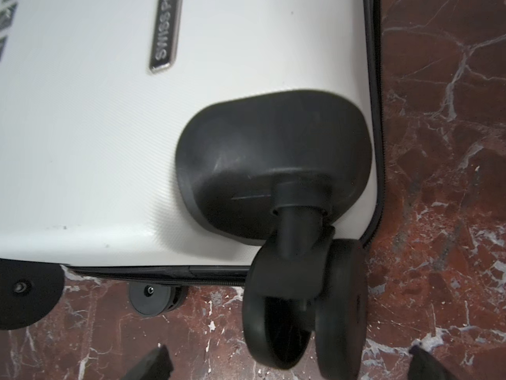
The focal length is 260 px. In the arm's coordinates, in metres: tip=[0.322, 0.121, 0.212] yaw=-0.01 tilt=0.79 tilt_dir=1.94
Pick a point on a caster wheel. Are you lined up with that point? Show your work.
Caster wheel: pixel (341, 311)
Spot straight below the gripper: (309, 339)
Offset right in the image ~ 0.022 m
Offset up in the image ~ 0.016 m
Image right, in the arm's axes = (cos(yaw), sin(yaw)) = (cos(-0.01), sin(-0.01)) = (1.000, -0.010)
Image up, in the arm's axes = (-sin(yaw), cos(yaw)) = (0.010, 1.000)
Move = offset right * image right + offset up * image up = 0.022 * (1.000, -0.010) + 0.016 * (0.010, 1.000) = (0.022, 0.016) m
Target = tip + move = (0.322, 0.121) + (0.022, 0.016) = (0.344, 0.137) m
Length of the move = sqrt(0.022**2 + 0.016**2) = 0.027 m
Lined up (within 0.02 m)? 0.027 >= 0.02, so no
